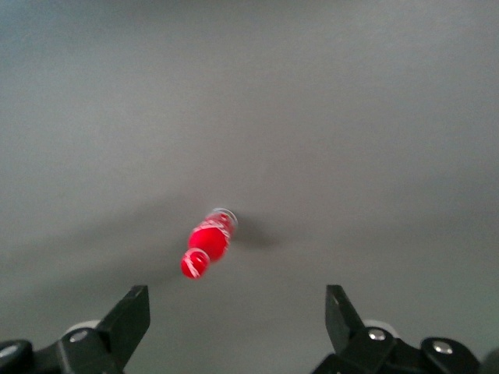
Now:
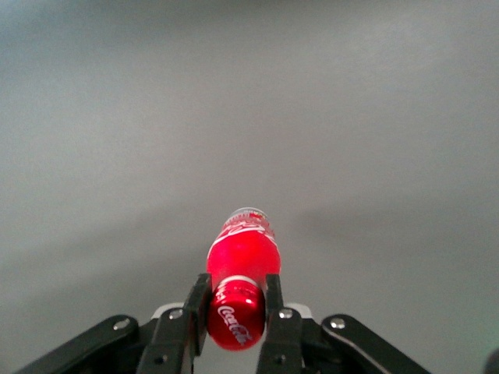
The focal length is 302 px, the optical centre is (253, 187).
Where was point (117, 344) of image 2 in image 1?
on the gripper
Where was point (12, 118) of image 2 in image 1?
[7, 112]
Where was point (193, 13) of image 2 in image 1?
out of view
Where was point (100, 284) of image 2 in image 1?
[102, 277]
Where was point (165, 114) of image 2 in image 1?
[160, 103]
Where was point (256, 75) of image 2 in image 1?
[254, 58]
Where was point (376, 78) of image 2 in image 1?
[384, 56]
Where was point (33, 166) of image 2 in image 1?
[30, 160]
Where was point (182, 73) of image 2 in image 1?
[175, 58]
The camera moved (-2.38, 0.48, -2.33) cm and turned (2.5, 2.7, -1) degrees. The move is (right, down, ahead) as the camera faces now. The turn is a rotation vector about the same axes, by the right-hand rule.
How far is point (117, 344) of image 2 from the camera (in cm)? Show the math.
Same point in image 1: it moves with the camera, so can't triangulate
Depth ≈ 9.9 cm
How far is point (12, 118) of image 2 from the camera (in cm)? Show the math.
Same point in image 1: (7, 112)
Lens distortion: small
Without the rotation = (7, 112) rotated by (-2.5, -2.7, 1) degrees = (-14, 119)
Disparity in x = -14 − 12 = -26 px
Pixels from centre = -14 − 253 = -267 px
Depth = (focal length × move right − pixels from centre × move ahead) / disparity = (302 × (-2.38) − (-267) × (-2.33)) / (-26) = (-718.76 − 622.11) / (-26) = -1340.87 / (-26) = 51.6 cm
